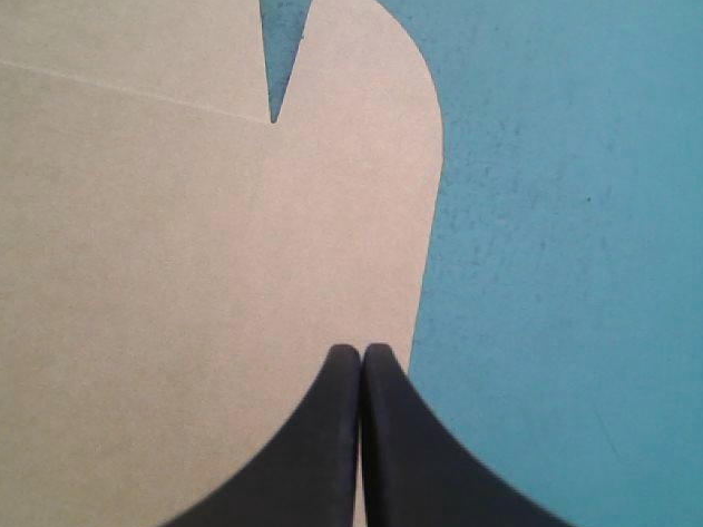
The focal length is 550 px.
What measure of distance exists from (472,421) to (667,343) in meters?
0.127

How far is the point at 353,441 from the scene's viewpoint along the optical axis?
90 mm

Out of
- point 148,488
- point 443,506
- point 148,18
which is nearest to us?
point 443,506

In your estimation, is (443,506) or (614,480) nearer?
(443,506)

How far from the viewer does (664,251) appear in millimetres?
335

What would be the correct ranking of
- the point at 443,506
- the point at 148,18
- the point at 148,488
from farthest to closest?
the point at 148,18 → the point at 148,488 → the point at 443,506

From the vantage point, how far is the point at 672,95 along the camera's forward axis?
360mm

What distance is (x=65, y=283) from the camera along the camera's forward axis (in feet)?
0.917

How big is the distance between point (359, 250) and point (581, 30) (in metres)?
0.214

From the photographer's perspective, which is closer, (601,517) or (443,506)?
(443,506)

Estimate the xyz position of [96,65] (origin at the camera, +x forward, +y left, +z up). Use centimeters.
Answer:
(30.7, 14.3, 11.1)

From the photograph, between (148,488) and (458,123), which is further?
(458,123)

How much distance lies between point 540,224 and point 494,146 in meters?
0.055

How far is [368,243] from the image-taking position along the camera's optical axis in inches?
12.13

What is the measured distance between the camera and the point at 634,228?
13.19 inches

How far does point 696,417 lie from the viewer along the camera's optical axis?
1.039ft

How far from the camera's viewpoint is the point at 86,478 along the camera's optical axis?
263 mm

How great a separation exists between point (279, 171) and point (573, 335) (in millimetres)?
191

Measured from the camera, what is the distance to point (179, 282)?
0.946ft

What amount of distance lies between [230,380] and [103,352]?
0.207 ft

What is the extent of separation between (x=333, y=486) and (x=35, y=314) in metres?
0.255

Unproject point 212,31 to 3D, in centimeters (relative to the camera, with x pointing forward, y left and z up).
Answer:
(32.3, 8.2, 13.7)

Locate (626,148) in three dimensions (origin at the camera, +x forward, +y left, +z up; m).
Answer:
(0.346, -0.173, 0.072)
